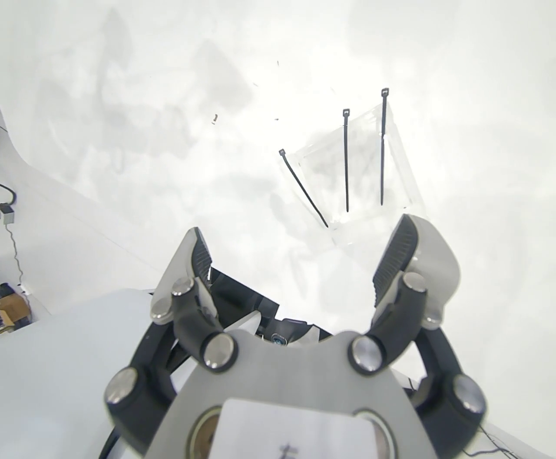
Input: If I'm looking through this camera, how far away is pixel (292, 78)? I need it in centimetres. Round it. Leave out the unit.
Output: 18
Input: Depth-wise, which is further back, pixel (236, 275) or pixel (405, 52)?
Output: pixel (236, 275)
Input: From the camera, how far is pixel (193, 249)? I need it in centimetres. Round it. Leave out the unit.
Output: 10
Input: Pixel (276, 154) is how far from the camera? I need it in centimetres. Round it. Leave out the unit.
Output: 21
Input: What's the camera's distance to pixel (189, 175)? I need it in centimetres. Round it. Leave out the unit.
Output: 26
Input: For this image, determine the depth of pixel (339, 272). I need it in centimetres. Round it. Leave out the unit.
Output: 22
